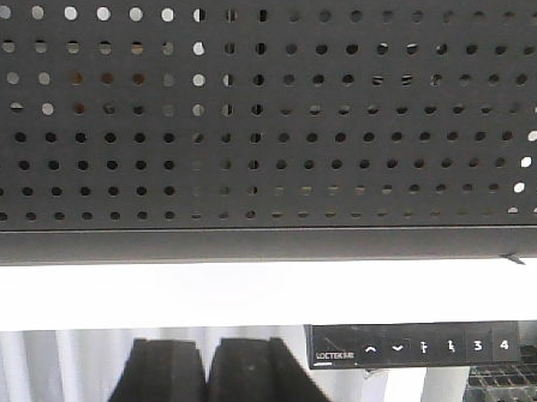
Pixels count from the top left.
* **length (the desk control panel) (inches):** 5.4
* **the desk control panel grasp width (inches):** 1.0
